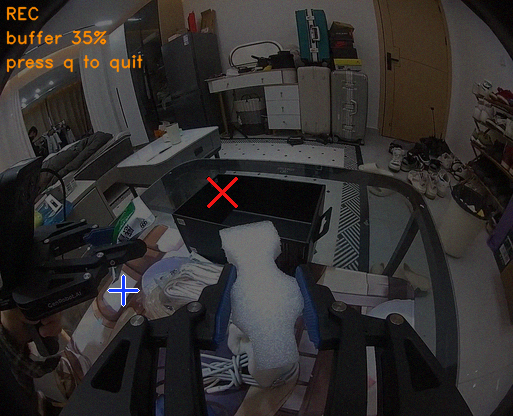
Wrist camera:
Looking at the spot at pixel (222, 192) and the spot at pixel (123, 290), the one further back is the spot at pixel (222, 192).
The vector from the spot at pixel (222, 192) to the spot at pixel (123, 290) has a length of 23.3 centimeters.
